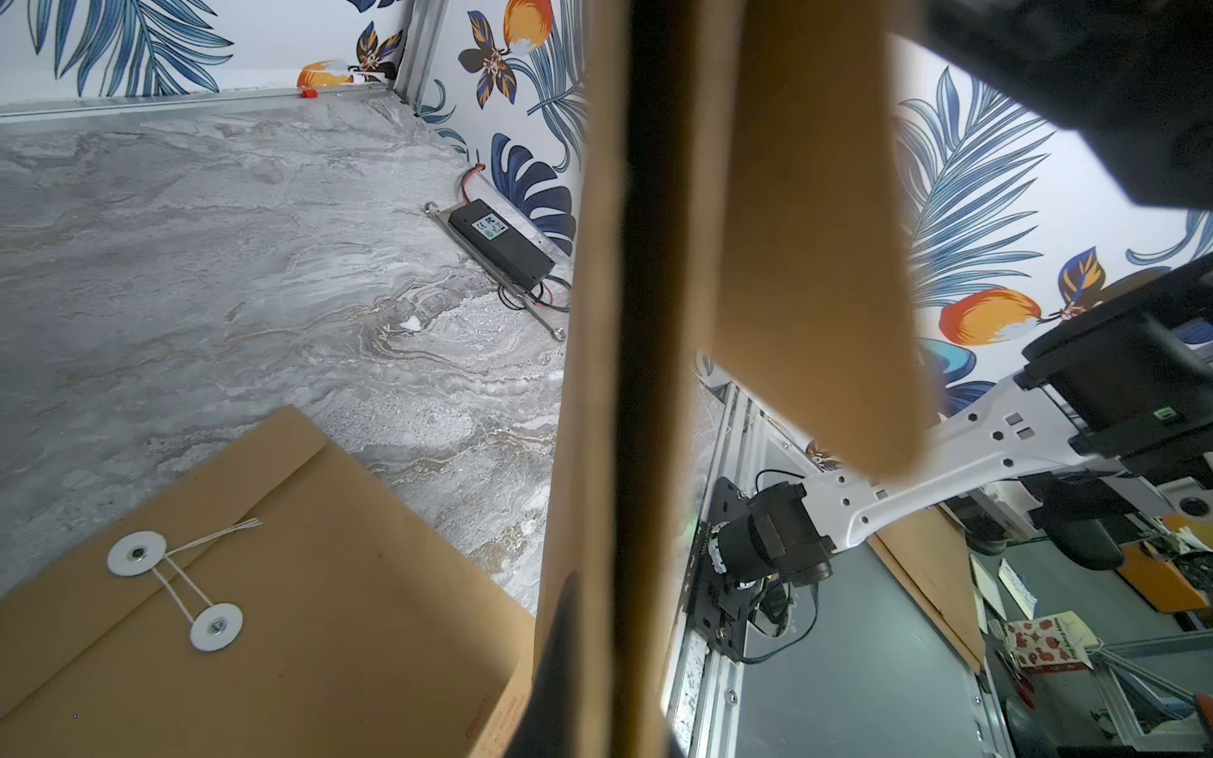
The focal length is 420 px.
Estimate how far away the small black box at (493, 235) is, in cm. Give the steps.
Actual span ≈ 13.9 cm
Edge pixels: (460, 207), (542, 278)
Span in pixels = √((542 − 460)² + (278 − 207)²) = 108 px
Distance from the camera = focal length × actual span / span in pixels = 420 × 13.9 / 108 = 54.1 cm
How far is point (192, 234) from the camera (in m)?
0.38
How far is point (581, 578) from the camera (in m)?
0.07
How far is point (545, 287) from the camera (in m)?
0.62
